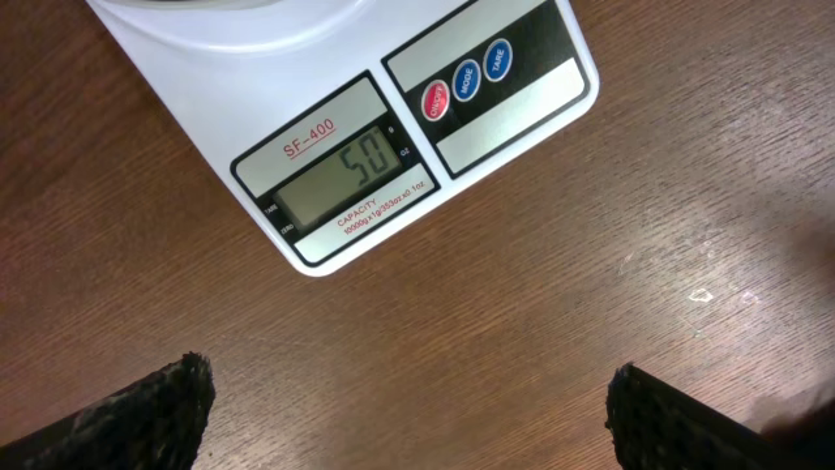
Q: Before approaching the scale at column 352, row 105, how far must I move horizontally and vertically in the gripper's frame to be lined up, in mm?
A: 25 mm to the left and 45 mm up
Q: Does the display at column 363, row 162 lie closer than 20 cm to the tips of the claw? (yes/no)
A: Yes
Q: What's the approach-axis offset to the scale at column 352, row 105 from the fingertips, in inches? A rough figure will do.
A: 4 in
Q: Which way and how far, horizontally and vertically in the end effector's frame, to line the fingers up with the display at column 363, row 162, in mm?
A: 22 mm to the left and 22 mm up
